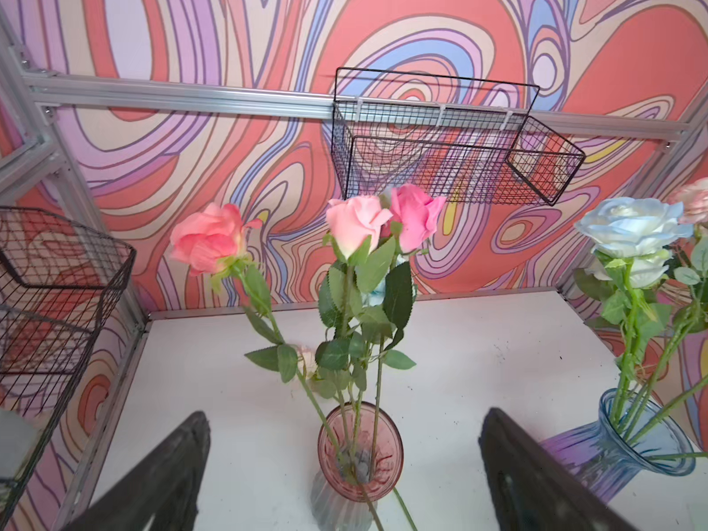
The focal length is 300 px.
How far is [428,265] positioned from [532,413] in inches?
14.85

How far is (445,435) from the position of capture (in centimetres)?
57.8

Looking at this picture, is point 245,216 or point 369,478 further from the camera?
point 245,216

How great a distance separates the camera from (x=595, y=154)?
27.25 inches

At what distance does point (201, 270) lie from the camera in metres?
0.274

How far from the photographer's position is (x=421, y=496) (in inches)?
19.81

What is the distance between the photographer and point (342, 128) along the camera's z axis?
21.39 inches

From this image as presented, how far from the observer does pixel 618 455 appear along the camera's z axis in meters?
0.404

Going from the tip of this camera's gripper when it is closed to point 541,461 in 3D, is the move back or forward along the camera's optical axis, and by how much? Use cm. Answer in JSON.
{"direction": "back", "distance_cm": 2.1}

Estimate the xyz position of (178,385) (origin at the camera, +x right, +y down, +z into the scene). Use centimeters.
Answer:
(-34.8, 22.2, 57.8)

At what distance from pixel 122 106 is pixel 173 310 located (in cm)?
44.2

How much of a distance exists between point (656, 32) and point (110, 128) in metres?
0.961

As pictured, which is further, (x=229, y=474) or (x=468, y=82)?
(x=468, y=82)

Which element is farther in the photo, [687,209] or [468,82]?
[468,82]

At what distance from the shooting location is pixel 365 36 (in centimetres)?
47.1

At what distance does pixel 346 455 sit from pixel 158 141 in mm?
543

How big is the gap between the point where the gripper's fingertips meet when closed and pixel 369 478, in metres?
0.308

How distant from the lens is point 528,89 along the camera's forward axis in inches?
22.57

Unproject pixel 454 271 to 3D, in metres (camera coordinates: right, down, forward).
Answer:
(0.279, 0.016, 0.839)

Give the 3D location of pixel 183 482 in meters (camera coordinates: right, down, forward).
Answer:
(-0.046, 0.055, 0.079)

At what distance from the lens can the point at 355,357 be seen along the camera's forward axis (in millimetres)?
345

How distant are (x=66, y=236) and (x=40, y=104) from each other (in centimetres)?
19.4

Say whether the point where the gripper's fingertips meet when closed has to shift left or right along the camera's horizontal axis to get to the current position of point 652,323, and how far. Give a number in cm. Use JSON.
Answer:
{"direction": "right", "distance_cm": 37.8}

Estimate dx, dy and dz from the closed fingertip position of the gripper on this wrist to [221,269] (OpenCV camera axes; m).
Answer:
(-0.121, -0.046, 0.181)

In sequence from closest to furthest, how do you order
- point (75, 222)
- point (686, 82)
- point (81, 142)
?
point (81, 142) < point (75, 222) < point (686, 82)

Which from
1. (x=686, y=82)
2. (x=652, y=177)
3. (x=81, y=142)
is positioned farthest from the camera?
(x=652, y=177)

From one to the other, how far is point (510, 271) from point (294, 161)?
68.5cm
